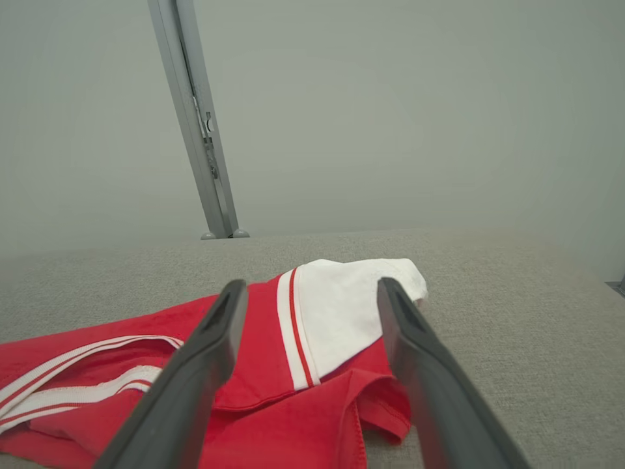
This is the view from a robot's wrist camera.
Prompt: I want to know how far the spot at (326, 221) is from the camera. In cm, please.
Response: 74.9cm

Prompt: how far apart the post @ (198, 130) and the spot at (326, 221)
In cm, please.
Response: 33.0cm

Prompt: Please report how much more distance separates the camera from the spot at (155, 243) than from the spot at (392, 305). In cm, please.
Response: 69.2cm

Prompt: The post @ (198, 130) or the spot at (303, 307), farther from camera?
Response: The post @ (198, 130)

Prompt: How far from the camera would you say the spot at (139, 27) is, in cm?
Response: 57.5cm

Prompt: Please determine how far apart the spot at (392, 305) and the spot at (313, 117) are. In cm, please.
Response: 60.9cm

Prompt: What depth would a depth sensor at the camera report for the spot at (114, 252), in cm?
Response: 44.6cm

